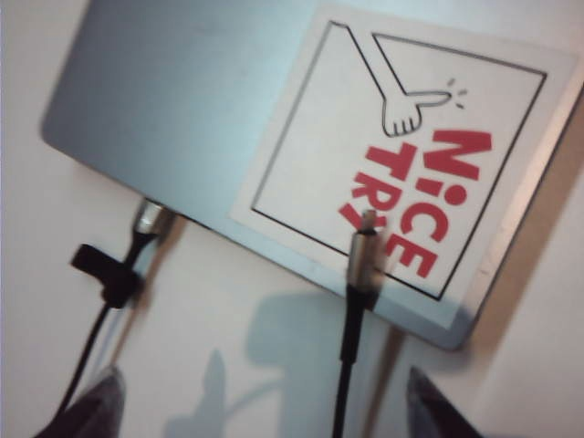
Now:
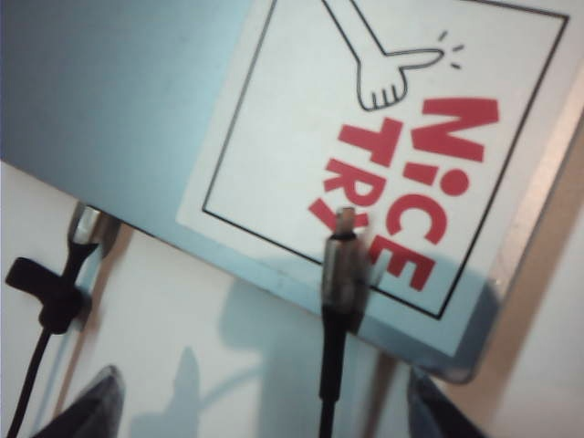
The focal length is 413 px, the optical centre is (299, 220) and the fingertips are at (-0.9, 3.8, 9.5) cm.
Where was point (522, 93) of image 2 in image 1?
[509, 130]
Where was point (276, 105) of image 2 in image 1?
[316, 129]
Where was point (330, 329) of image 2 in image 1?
[352, 304]
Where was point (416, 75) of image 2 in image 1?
[429, 111]
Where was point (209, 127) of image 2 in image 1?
[260, 144]
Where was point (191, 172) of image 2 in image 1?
[244, 179]
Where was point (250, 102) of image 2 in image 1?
[296, 126]
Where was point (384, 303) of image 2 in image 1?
[396, 287]
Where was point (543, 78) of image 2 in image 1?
[526, 119]
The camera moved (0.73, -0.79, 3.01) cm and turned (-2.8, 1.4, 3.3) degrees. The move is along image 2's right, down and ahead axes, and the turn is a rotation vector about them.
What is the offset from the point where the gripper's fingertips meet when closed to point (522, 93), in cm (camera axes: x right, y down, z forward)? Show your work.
Match in image 1: (509, 130)
Lens distortion: small
With the camera's turn undone = (509, 130) rotated by (2.8, -1.4, -3.3) degrees = (493, 98)
Disparity in x = 493 - 522 = -29 px
Pixels from centre = 493 - 299 = 194 px
Depth = (focal length * move right - pixels from centre * move ahead) / disparity = (413 * 0.73 - 194 * 3.01) / (-29) = (301.49 - 583.94) / (-29) = -282.45 / (-29) = 9.7 cm
Right of the camera = (x - centre x) * depth / focal length = (522 - 299) * 9.7 / 413 = 5.2 cm
Down from the camera = (y - centre y) * depth / focal length = (93 - 220) * 9.7 / 413 = -3.0 cm
From the fingertips = (right, down, depth) - fingertips = (5.2, -3.0, 9.7) - (-0.9, 3.8, 9.5) = (6.1, -6.8, 0.2) cm
If I closed now, would that point be between the fingertips? no
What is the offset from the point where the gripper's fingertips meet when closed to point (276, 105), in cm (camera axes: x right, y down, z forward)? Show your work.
Match in image 1: (316, 129)
Lens distortion: small
With the camera's turn undone = (316, 129) rotated by (2.8, -1.4, -3.3) degrees = (300, 107)
Disparity in x = 300 - 276 = 24 px
Pixels from centre = 300 - 299 = 1 px
Depth = (focal length * move right - pixels from centre * move ahead) / disparity = (413 * 0.73 - 1 * 3.01) / 24 = (301.49 - 3.01) / 24 = 298.48 / 24 = 12.4 cm
Right of the camera = (x - centre x) * depth / focal length = (276 - 299) * 12.4 / 413 = -0.7 cm
Down from the camera = (y - centre y) * depth / focal length = (105 - 220) * 12.4 / 413 = -3.5 cm
From the fingertips = (right, down, depth) - fingertips = (-0.7, -3.5, 12.4) - (-0.9, 3.8, 9.5) = (0.2, -7.3, 2.9) cm
If I closed now, would that point be between the fingertips? no
